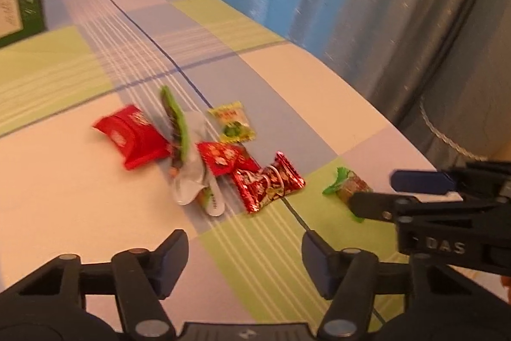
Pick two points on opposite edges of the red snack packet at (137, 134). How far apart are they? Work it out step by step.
Physical span ≈ 3.3 cm
Opposite edges: (119, 149), (151, 124)
Span in pixels = √((151 - 119)² + (149 - 124)²) = 41 px
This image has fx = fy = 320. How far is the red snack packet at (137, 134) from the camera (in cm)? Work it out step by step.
Distance = focal length · physical span / span in pixels = 320 · 3.3 / 41 = 25.8 cm
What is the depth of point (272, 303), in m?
0.193
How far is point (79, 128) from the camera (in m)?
0.258
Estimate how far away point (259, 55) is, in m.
0.375
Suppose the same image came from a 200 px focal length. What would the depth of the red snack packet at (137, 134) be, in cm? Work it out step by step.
Distance = focal length · physical span / span in pixels = 200 · 3.3 / 41 = 16.1 cm
